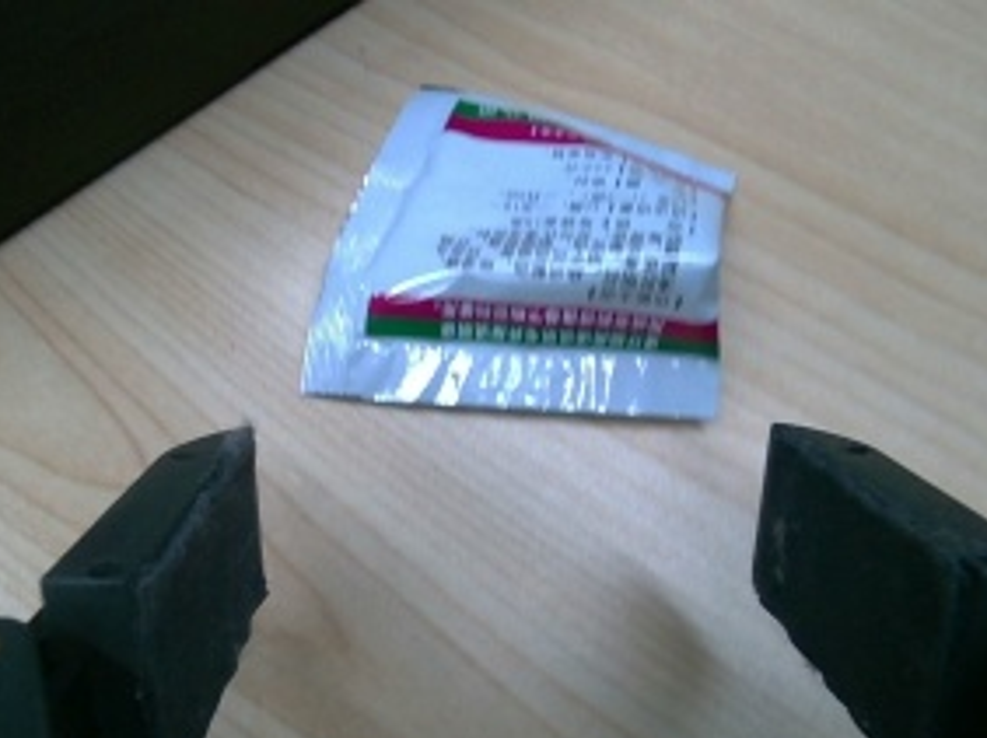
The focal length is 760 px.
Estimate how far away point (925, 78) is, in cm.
18.3
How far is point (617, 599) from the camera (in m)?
0.119
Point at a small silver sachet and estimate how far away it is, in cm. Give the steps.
Location: (530, 264)
Endpoints: (338, 241), (719, 266)
Apparent size = sqrt((719 - 338)^2 + (266 - 241)^2) = 382 px
Actual size: about 6.6 cm
Distance = focal length * actual size / apparent size = 760 * 6.6 / 382 = 13.1 cm
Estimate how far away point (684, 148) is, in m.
0.166
